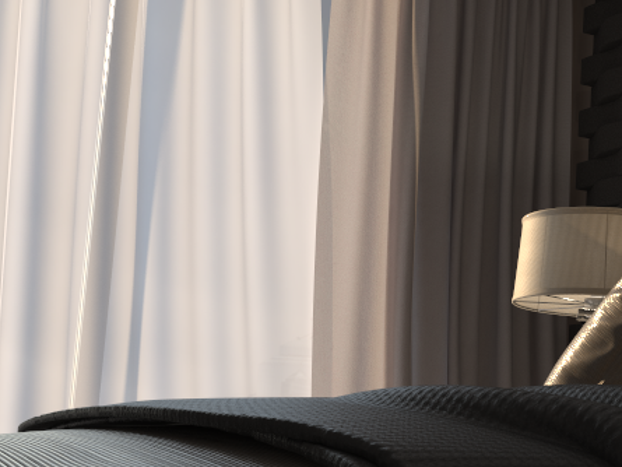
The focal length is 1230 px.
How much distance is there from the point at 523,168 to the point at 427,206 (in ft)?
1.48

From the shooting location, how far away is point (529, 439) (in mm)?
632

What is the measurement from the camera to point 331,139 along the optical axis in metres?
4.16

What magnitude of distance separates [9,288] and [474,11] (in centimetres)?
185

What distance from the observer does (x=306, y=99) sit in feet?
13.8

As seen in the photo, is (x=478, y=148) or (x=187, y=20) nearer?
(x=187, y=20)

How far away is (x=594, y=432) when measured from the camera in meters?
0.61

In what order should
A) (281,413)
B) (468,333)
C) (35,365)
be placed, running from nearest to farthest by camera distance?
(281,413) → (35,365) → (468,333)

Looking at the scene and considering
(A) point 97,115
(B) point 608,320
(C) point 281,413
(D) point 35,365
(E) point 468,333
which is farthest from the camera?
(E) point 468,333

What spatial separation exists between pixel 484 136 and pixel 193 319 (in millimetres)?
1241

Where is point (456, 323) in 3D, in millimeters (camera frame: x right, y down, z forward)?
(488, 306, 4191)

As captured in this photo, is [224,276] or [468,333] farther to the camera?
[468,333]

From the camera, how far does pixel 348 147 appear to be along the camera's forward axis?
417cm

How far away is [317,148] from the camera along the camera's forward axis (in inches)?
165

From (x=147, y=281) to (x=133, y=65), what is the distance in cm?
65

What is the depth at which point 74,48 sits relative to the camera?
12.5 ft

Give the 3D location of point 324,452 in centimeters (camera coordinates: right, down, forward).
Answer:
(1, 11, 60)

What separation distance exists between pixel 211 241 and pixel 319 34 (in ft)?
2.64

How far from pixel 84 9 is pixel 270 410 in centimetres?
329

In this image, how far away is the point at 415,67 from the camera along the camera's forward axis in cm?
429

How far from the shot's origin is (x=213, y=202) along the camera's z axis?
400 centimetres

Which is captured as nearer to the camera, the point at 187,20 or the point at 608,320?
the point at 608,320

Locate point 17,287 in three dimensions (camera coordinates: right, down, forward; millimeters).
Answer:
(-814, 158, 3762)
